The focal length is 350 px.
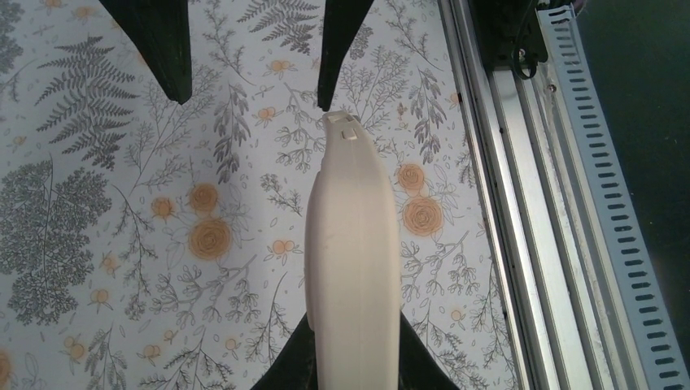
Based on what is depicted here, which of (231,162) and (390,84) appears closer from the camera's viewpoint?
(231,162)

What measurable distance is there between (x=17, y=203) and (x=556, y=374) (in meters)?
0.52

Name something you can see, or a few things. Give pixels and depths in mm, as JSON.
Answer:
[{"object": "case", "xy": [351, 236], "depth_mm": 64}, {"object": "rail", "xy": [530, 204], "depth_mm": 348}]

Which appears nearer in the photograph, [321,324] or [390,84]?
[321,324]

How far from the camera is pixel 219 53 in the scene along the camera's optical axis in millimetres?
378

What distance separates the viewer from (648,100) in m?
0.38

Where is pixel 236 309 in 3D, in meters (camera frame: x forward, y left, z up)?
(0.314, 0.099, -0.103)

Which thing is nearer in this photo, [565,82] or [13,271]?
[13,271]

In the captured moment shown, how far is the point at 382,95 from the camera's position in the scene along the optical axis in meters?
0.37

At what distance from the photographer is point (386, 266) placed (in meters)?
0.06

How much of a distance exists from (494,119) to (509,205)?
9.4cm

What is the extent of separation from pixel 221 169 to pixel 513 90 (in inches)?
12.52

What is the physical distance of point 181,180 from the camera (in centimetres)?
34.1

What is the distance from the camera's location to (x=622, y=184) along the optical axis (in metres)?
0.35

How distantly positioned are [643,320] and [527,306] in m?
0.11

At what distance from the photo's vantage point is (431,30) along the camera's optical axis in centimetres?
39.7

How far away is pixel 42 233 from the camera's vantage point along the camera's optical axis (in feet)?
1.06

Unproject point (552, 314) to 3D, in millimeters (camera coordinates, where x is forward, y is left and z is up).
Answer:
(322, -190, -112)
